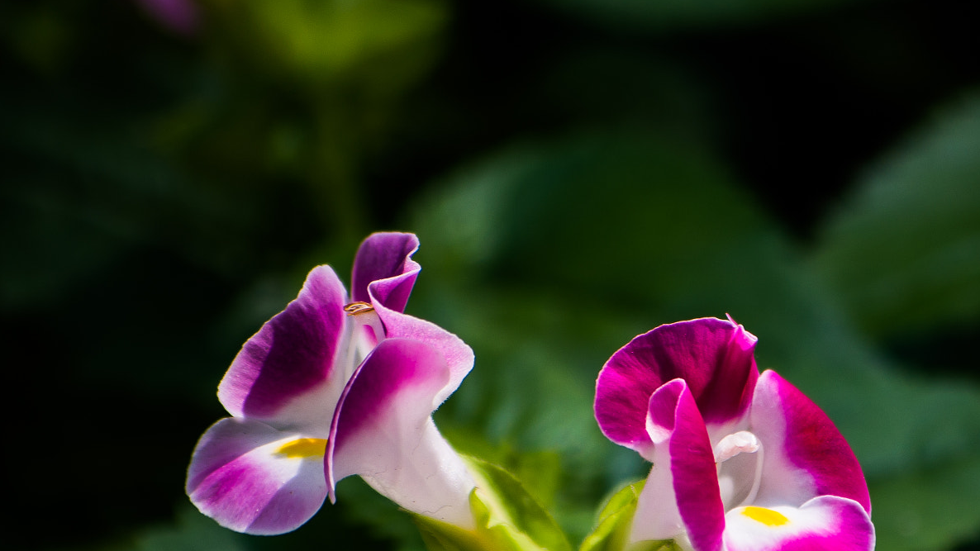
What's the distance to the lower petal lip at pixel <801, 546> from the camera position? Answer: ~6.6 inches
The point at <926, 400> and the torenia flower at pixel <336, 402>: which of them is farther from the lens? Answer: the point at <926, 400>
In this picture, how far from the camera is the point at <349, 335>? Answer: ~7.0 inches
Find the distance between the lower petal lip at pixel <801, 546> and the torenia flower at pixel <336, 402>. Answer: ~1.8 inches
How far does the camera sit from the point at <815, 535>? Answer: ~6.7 inches
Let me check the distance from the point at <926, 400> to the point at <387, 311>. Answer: ~4.0 inches
